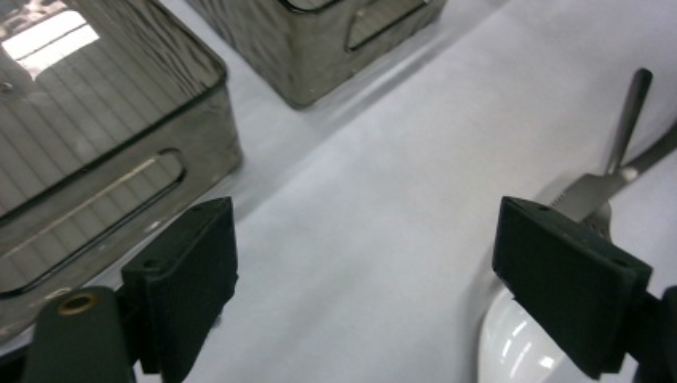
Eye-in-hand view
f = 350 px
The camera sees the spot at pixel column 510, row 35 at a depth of 27.4cm.
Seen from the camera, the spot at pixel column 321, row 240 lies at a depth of 19.4cm.
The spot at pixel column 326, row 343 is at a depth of 17.4cm.
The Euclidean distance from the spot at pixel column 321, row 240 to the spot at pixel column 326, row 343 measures 5.4cm.
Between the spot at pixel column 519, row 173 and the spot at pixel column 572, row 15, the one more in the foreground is the spot at pixel column 519, row 173.
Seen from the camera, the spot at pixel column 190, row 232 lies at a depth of 7.8cm.
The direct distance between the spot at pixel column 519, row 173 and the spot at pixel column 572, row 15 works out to 17.3cm.
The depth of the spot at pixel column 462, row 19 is 27.5cm.
